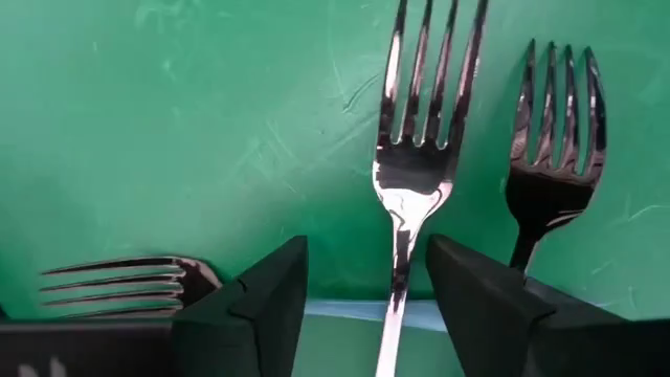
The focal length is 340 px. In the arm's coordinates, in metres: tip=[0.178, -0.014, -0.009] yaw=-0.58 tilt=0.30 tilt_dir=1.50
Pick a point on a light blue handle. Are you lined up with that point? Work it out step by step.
Light blue handle: pixel (335, 312)
Where the gripper would land: (369, 251)
Gap right in the image ≈ -0.011 m
Gap up in the image ≈ -0.020 m
Image right, in the arm's axes = (cos(yaw), sin(yaw)) = (cos(-0.58), sin(-0.58)) = (0.836, -0.548)
Image up, in the arm's axes = (-sin(yaw), cos(yaw)) = (0.548, 0.836)
Move = gap right × image right + gap up × image up = -0.011 × (0.836, -0.548) + (-0.020) × (0.548, 0.836) = (-0.020, -0.011) m
Goal = tip + move = (0.178, -0.014) + (-0.020, -0.011) = (0.158, -0.025) m
Distance to move = √((-0.020)² + (-0.011)²) = 0.023 m
Lined up (within 0.02 m)? 0.023 ≥ 0.02, so no
